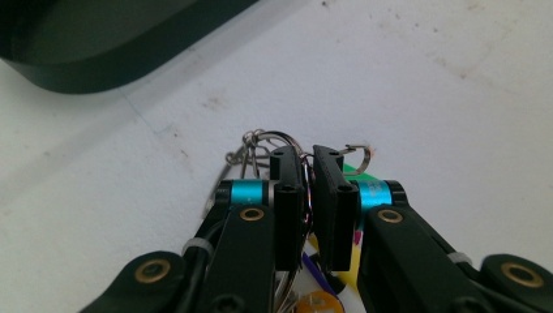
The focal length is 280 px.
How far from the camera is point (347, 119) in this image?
0.605 ft

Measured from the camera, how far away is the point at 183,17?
0.199m

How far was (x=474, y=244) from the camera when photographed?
14.8 centimetres

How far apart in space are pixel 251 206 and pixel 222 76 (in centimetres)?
15.2

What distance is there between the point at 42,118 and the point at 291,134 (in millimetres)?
176

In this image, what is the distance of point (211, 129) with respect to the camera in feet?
0.611

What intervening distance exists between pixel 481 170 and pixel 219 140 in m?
0.159

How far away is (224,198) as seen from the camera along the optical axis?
0.280 ft

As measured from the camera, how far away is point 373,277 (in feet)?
0.225

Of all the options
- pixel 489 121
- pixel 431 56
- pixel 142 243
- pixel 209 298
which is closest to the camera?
pixel 209 298

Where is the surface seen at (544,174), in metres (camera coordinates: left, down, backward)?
(-0.155, 0.010, -0.163)

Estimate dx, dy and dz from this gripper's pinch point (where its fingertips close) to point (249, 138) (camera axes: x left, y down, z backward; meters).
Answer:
(0.027, -0.019, -0.068)

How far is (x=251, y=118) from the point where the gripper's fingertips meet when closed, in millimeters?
86

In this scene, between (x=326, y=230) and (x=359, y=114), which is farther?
(x=359, y=114)

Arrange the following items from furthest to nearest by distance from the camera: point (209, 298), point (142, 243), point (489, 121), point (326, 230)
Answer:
point (489, 121), point (142, 243), point (326, 230), point (209, 298)

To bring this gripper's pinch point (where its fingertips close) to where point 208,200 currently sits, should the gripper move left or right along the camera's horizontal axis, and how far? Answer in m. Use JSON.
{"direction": "left", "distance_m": 0.050}

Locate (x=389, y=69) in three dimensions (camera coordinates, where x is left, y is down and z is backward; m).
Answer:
(-0.080, -0.062, -0.200)

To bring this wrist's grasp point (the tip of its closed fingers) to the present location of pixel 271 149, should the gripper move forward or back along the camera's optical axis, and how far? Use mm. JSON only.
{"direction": "forward", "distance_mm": 64}

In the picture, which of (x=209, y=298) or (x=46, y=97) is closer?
(x=209, y=298)

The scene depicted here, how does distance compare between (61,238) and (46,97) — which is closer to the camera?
(61,238)

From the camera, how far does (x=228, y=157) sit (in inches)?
6.96

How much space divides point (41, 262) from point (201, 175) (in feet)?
0.322

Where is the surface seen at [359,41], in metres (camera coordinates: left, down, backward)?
(-0.062, -0.087, -0.213)

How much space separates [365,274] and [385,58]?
17.6 cm

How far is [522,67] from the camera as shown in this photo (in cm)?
19.5

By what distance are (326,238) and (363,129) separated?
0.113 metres

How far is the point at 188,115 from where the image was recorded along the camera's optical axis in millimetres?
192
